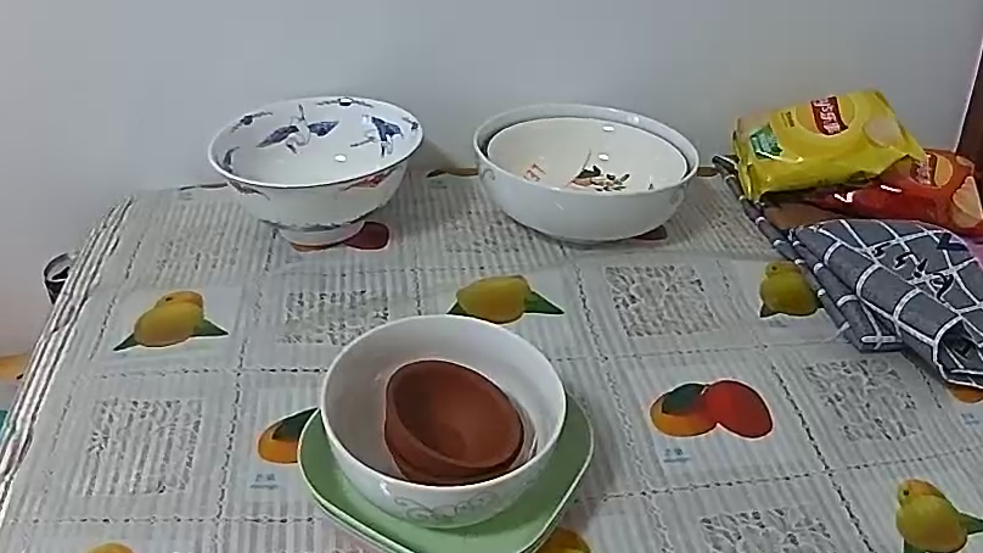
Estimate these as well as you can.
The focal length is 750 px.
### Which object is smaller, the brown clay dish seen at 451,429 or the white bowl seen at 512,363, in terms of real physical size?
The brown clay dish

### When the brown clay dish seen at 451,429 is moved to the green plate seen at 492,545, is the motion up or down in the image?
Down

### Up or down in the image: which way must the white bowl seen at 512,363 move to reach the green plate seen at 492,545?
Down

